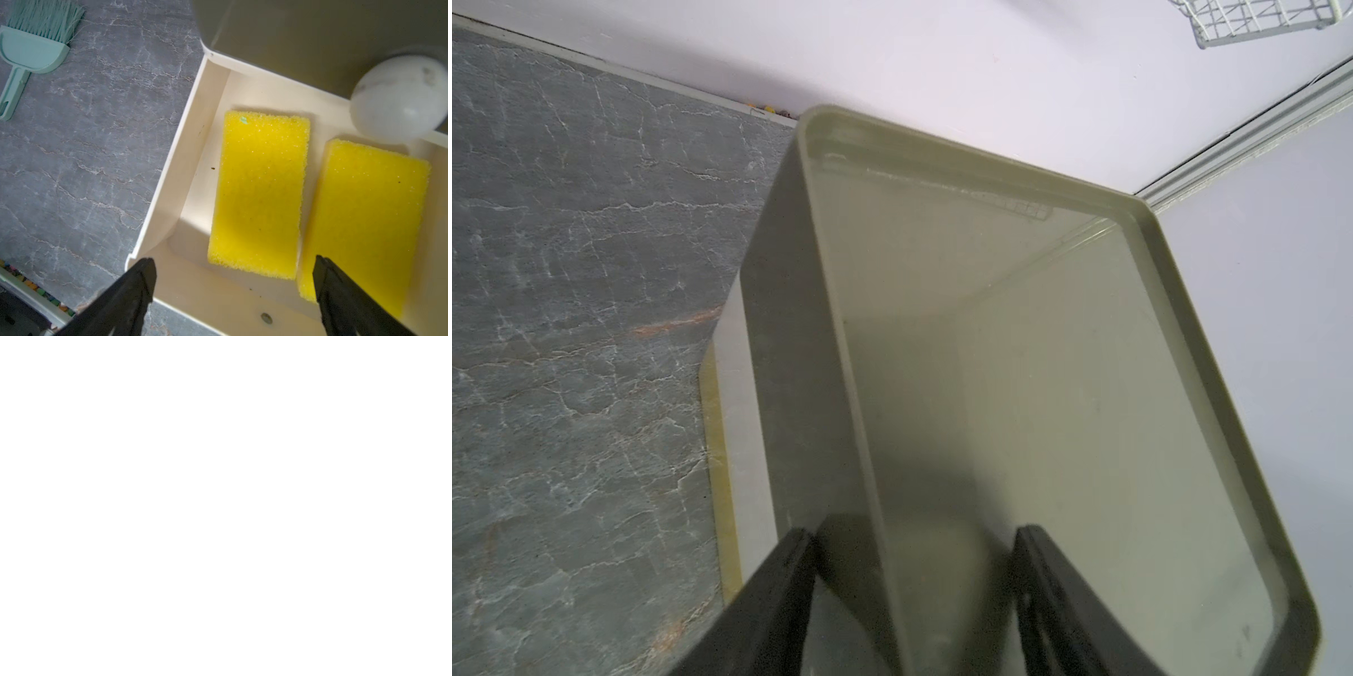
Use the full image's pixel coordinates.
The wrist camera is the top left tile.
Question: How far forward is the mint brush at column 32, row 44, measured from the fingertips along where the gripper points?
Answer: approximately 26.9 centimeters

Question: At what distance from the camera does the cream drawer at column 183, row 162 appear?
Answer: approximately 14.1 centimeters

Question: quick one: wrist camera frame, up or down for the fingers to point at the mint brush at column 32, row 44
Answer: up

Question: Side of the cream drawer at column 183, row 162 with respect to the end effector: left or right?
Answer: left

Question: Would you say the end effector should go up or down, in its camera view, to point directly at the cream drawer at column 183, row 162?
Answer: up

